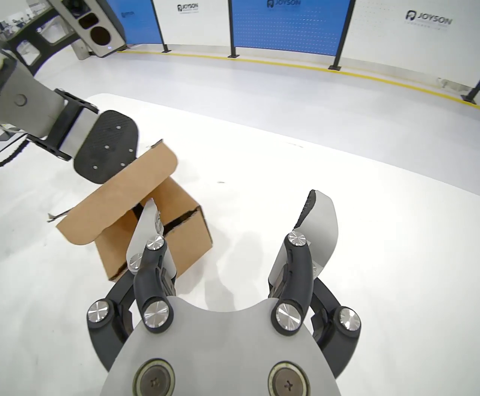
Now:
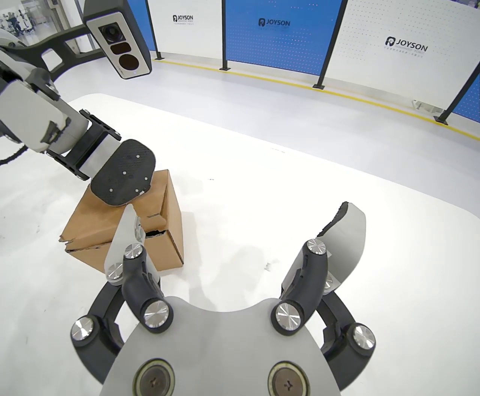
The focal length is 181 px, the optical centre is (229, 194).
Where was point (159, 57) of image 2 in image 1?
[165, 50]
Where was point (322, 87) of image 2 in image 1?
[339, 68]
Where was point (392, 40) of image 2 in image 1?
[413, 14]
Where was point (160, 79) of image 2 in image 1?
[166, 72]
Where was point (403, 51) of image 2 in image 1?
[425, 26]
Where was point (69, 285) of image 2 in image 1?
[72, 293]
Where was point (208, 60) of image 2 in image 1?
[215, 48]
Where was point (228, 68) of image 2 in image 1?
[236, 55]
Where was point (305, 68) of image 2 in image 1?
[319, 49]
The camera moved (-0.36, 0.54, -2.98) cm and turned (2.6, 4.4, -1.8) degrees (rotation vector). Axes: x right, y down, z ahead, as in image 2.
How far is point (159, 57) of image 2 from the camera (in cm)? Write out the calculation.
Same point in image 1: (165, 50)
Lens distortion: too large to triangulate
Depth ~ 310.6 cm
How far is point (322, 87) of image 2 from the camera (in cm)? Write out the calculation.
Same point in image 1: (339, 68)
Lens distortion: too large to triangulate
Depth ~ 231.7 cm
